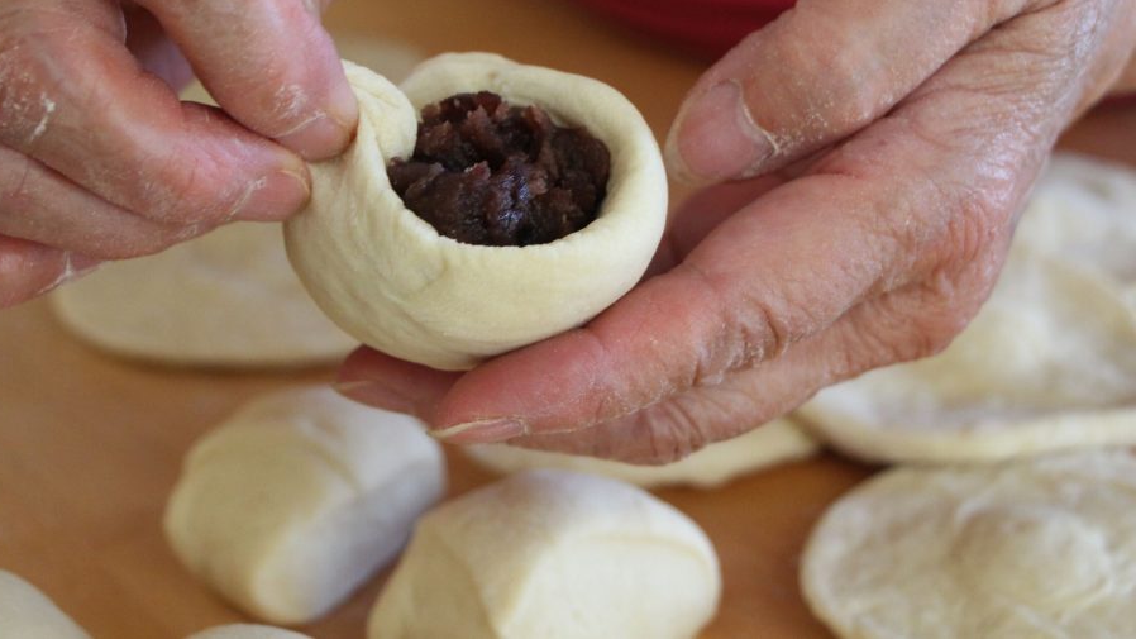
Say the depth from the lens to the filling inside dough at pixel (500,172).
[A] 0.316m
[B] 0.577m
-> [A]
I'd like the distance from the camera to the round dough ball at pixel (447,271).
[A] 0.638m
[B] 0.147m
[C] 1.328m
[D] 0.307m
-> [D]
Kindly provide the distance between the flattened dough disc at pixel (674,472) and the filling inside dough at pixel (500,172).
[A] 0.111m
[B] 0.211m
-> [A]
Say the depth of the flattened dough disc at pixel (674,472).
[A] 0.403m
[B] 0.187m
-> [A]
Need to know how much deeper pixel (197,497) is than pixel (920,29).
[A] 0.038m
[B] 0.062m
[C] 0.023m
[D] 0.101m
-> [B]
